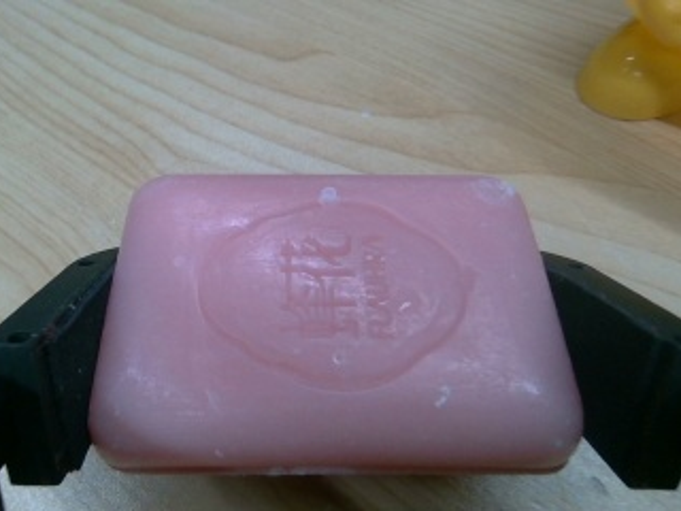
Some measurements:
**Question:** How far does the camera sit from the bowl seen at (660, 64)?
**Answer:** 13.5 cm

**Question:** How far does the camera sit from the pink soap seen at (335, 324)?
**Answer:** 6.9 cm

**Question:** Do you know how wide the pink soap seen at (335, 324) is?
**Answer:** 4.7 cm

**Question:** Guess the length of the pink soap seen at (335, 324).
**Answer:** 7.1 cm

